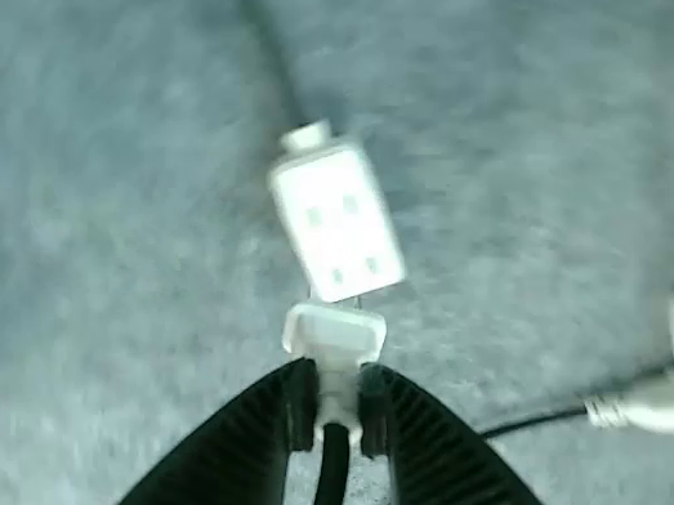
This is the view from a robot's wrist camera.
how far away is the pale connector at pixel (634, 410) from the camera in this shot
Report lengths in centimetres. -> 21.8 centimetres.
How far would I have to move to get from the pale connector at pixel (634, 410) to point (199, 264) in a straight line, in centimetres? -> 17.4 centimetres.
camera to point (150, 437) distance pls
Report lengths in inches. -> 9.2 inches.
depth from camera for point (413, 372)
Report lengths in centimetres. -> 22.2 centimetres.
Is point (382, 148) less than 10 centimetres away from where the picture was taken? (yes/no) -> No.
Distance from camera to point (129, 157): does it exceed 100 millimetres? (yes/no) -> Yes.
